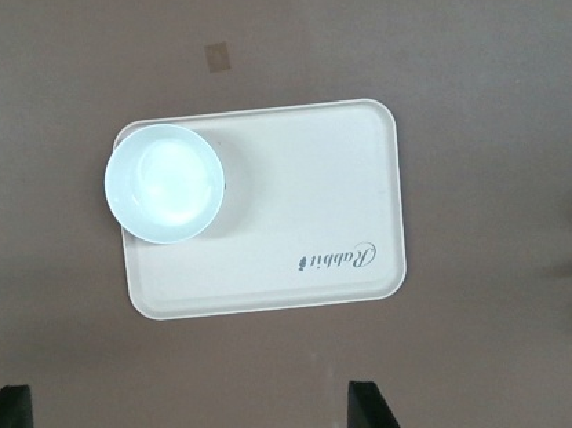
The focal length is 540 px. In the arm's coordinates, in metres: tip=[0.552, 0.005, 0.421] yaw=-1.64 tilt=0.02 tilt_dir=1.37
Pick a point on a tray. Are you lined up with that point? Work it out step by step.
Tray: at (319, 201)
Where the gripper would land: (225, 215)
Error right in the image ≈ 0.102 m
Error up in the image ≈ 0.013 m
Image right, in the arm's axes = (cos(yaw), sin(yaw)) = (cos(-1.64), sin(-1.64)) = (-0.069, -0.998)
Image up, in the arm's axes = (-sin(yaw), cos(yaw)) = (0.998, -0.069)
Move = error right · image right + error up · image up = 0.102 · (-0.069, -0.998) + 0.013 · (0.998, -0.069) = (0.006, -0.103) m
Target = tip + move = (0.552, 0.005) + (0.006, -0.103) = (0.558, -0.098) m
Length of the move = √(0.006² + (-0.103)²) = 0.103 m
Lined up (within 0.02 m)? 0.103 ≥ 0.02, so no
